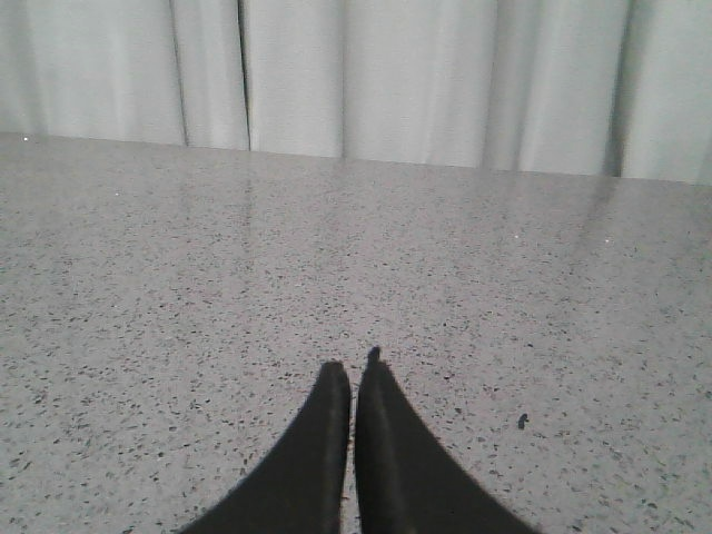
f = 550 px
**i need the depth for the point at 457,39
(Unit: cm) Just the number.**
56.0

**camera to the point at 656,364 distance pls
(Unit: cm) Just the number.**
28.3

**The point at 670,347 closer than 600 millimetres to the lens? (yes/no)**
Yes.

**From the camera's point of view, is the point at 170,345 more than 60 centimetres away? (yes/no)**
No.

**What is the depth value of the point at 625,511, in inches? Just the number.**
7.8

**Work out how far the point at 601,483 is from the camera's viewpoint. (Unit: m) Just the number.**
0.209

